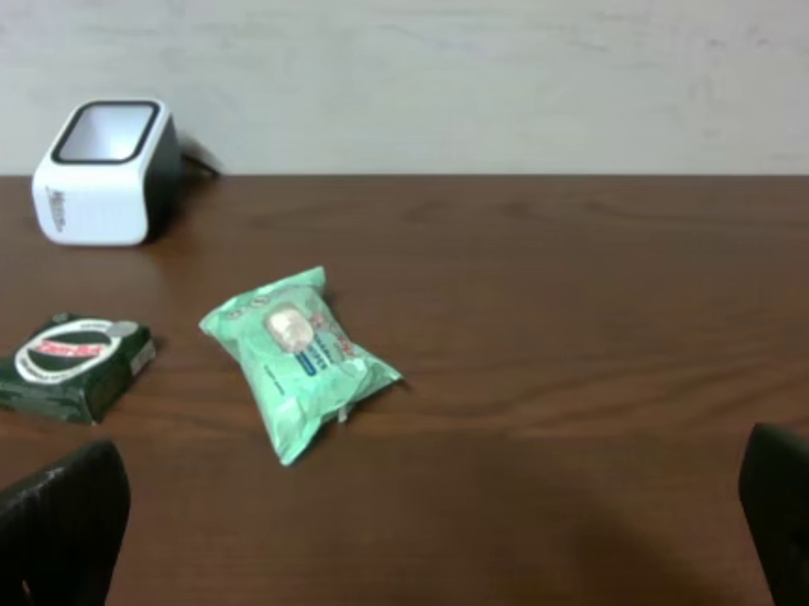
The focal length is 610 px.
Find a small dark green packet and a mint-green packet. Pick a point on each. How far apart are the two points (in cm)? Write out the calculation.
Small dark green packet: at (70, 371), depth ≈ 32.2 cm
Mint-green packet: at (309, 371), depth ≈ 31.4 cm
Gap in the image plane ≈ 13.0 cm
Depth gap = 32.2 - 31.4 = 0.8 cm
Distance = √(gap in the image plane² + depth gap²) = √(13.0² + 0.8²) = 13.0 cm
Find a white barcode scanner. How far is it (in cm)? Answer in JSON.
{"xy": [107, 176], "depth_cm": 46.0}
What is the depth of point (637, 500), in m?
0.281
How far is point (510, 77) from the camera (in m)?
0.564
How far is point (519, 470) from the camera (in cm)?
29.7
